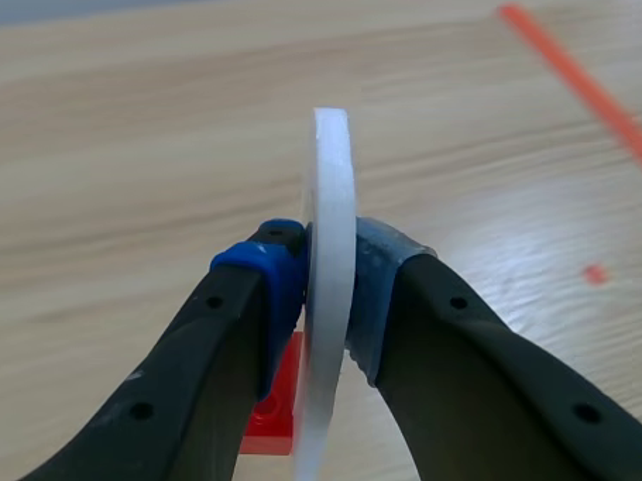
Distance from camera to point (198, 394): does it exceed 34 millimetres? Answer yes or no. Yes
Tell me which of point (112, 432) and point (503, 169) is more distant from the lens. Point (503, 169)
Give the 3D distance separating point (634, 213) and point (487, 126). 93 millimetres
